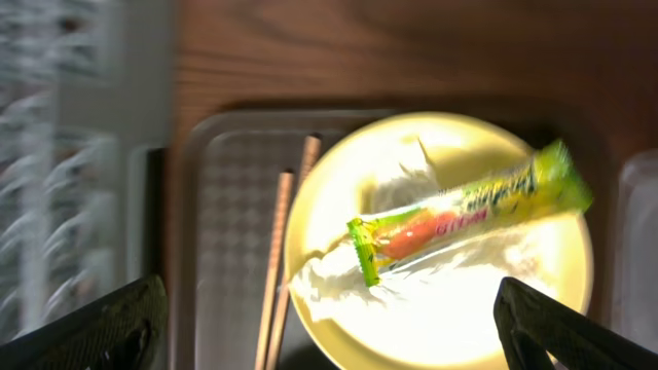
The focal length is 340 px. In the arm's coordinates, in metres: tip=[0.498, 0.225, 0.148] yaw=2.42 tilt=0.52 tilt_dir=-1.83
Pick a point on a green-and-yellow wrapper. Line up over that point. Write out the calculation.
Green-and-yellow wrapper: at (540, 189)
Going straight down, the gripper lands at: (373, 244)
Error right in the picture ≈ 0.094 m
Error up in the picture ≈ 0.035 m
Picture right, in the arm's axes = (cos(yaw), sin(yaw)) = (cos(2.42), sin(2.42)) = (-0.751, 0.661)
Picture up, in the arm's axes = (-sin(yaw), cos(yaw)) = (-0.661, -0.751)
Move = error right · picture right + error up · picture up = 0.094 · (-0.751, 0.661) + 0.035 · (-0.661, -0.751) = (-0.094, 0.036) m
New position = tip + move = (0.498, 0.225) + (-0.094, 0.036) = (0.404, 0.261) m
Distance to move = √((-0.094)² + 0.036²) = 0.101 m
Already lined up (within 0.02 m)? 0.101 ≥ 0.02, so no
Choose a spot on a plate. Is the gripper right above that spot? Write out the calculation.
Plate: at (471, 148)
Going straight down, the gripper lands at: (373, 244)
Error right in the picture ≈ 0.060 m
Error up in the picture ≈ 0.062 m
Picture right, in the arm's axes = (cos(yaw), sin(yaw)) = (cos(2.42), sin(2.42)) = (-0.751, 0.661)
Picture up, in the arm's axes = (-sin(yaw), cos(yaw)) = (-0.661, -0.751)
Move = error right · picture right + error up · picture up = 0.060 · (-0.751, 0.661) + 0.062 · (-0.661, -0.751) = (-0.086, -0.007) m
New position = tip + move = (0.498, 0.225) + (-0.086, -0.007) = (0.412, 0.218) m
Distance to move = √((-0.086)² + (-0.007)²) = 0.086 m
Lined up (within 0.02 m)? 0.086 ≥ 0.02, so no
